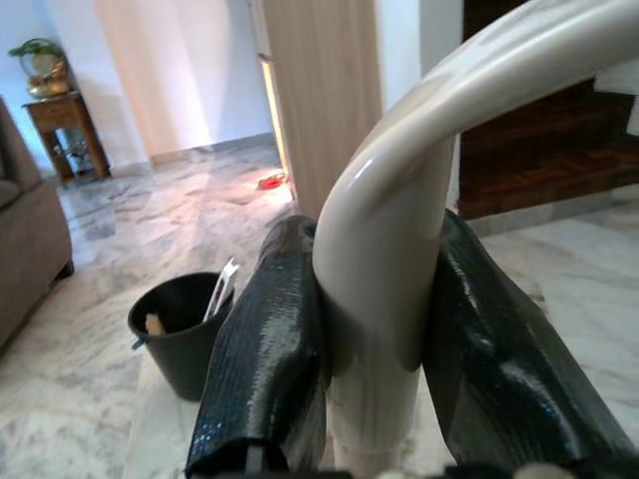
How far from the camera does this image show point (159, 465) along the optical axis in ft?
3.019

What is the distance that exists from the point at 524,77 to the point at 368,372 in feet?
0.212

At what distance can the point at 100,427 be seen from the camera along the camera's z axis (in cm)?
103.4

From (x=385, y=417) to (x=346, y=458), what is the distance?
0.73 inches

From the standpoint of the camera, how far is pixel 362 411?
0.285ft

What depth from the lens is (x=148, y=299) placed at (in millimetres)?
1073

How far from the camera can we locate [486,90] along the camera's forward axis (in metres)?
0.083

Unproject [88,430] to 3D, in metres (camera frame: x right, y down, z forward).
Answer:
(-0.593, 0.511, 1.030)

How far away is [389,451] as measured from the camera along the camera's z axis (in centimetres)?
10.2

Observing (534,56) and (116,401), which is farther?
(116,401)

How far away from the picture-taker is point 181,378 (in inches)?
39.72

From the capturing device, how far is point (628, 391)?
903 millimetres

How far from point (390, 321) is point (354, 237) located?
18 mm

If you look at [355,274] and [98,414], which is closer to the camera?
[355,274]

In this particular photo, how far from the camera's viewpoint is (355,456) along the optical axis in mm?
97

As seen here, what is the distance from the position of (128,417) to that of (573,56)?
1.233 m

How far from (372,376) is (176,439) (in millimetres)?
1072

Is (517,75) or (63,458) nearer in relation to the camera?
(517,75)

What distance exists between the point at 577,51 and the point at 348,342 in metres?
0.066

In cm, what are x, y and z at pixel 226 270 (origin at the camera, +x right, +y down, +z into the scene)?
(-22.6, 9.4, 98.0)

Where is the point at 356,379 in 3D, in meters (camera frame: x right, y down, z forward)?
(0.007, 0.029, 0.079)
